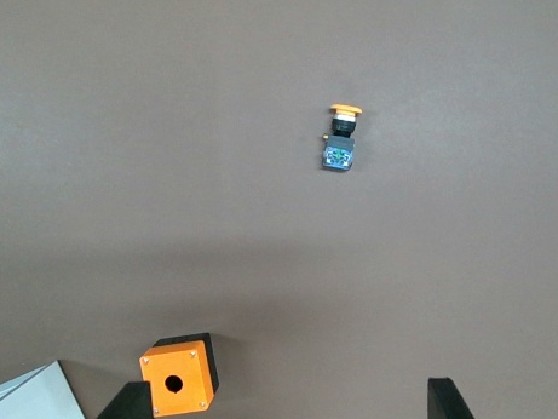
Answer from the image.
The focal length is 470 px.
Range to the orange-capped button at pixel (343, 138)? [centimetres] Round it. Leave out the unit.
56
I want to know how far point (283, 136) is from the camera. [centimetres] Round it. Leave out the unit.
60
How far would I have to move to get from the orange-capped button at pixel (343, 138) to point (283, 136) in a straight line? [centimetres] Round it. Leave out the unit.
8
